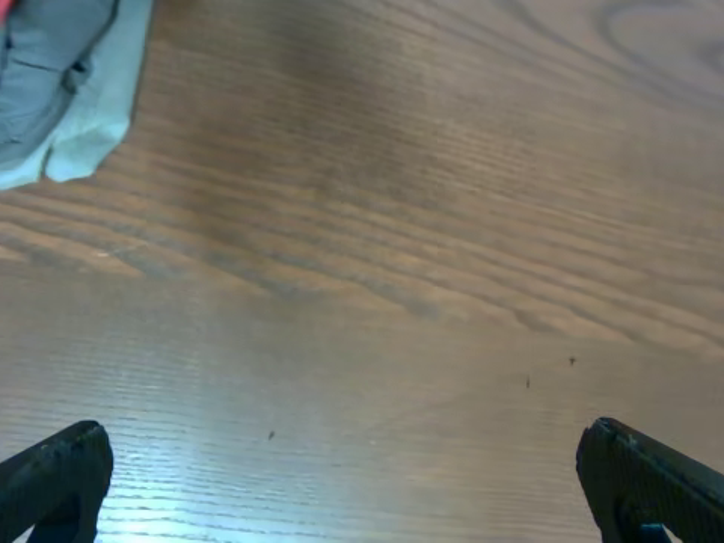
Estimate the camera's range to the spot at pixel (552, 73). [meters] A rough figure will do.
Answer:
0.37
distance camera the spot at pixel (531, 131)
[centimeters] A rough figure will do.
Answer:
36
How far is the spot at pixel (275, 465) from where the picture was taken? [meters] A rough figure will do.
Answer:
0.29
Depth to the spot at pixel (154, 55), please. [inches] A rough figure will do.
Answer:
11
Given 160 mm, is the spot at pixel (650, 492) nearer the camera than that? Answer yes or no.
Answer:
Yes.
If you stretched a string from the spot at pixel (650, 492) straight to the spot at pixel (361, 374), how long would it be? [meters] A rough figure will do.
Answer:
0.24
